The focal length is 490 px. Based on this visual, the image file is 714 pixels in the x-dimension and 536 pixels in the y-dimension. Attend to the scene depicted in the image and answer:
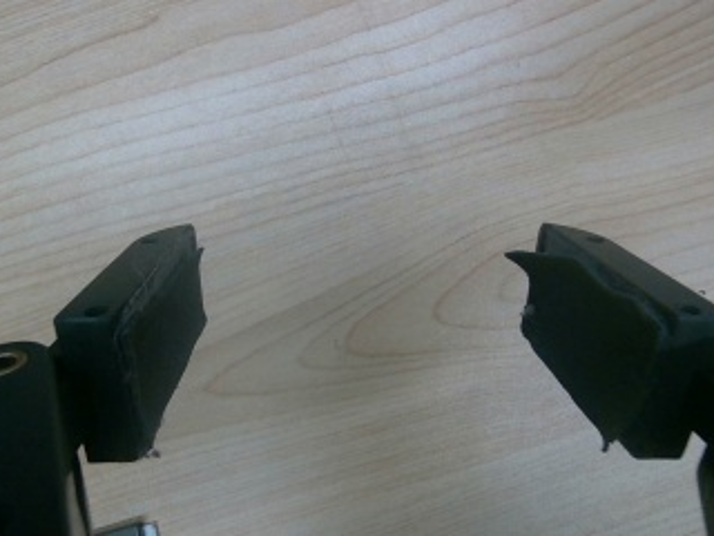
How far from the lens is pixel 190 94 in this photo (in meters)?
0.164

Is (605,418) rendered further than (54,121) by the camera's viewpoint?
No

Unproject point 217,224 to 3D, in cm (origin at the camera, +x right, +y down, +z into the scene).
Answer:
(-4.6, -1.4, 15.8)

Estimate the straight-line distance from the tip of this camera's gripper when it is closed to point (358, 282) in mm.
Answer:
49

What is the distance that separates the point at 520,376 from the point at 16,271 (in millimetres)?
168

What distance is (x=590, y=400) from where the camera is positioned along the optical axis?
3.56 inches

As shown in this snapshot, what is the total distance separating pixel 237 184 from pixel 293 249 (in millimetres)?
29

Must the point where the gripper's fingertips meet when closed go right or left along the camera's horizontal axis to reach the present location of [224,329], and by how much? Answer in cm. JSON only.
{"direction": "left", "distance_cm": 4.2}

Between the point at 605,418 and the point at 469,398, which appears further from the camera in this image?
the point at 469,398

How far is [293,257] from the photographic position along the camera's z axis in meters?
0.157

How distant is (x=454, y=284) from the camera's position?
156mm

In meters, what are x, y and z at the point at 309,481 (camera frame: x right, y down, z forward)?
(-0.015, 0.066, 0.148)

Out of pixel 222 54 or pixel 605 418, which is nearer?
pixel 605 418

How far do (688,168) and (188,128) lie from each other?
0.166 meters

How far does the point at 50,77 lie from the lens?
16.4 centimetres

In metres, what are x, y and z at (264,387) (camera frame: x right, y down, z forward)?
(-0.029, 0.038, 0.152)

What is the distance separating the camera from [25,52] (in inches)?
6.51

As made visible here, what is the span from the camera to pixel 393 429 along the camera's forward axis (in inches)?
5.92

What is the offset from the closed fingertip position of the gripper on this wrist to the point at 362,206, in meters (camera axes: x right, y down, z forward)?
(0.002, -0.016, 0.052)

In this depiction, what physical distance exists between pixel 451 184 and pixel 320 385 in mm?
78

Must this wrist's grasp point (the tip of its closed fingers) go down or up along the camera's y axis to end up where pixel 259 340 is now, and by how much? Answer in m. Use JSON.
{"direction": "down", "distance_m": 0.028}

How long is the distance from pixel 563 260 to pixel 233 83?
12.4cm

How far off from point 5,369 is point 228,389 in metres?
0.088

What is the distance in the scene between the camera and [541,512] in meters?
0.148

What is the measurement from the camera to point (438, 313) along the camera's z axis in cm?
15.5
